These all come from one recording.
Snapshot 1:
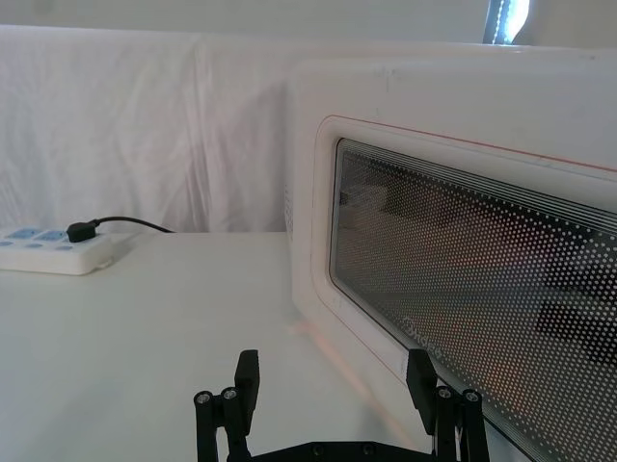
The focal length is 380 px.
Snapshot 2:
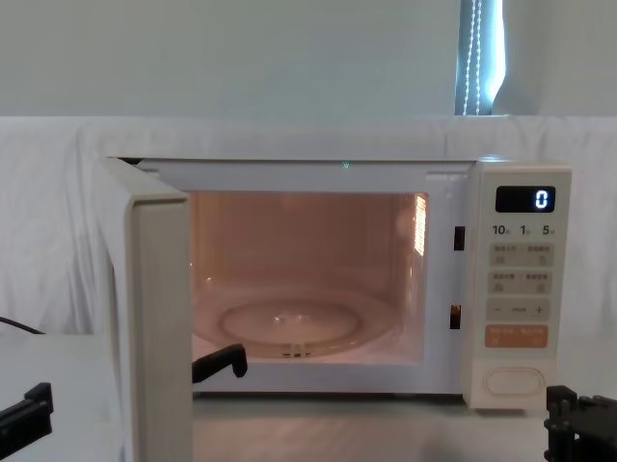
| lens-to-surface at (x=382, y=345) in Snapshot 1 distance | 26.9 centimeters |
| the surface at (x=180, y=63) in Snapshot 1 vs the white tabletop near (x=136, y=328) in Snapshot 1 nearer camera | the white tabletop near (x=136, y=328) in Snapshot 1 |
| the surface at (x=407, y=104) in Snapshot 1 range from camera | 21.4 centimeters |
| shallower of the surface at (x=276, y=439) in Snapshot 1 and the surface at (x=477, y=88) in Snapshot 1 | the surface at (x=477, y=88) in Snapshot 1 |
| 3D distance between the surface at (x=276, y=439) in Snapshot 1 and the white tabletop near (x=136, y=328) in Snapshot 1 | 19.2 centimeters |
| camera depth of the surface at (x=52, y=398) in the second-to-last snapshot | 28.9 centimeters |
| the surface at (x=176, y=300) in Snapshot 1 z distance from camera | 42.4 centimeters |
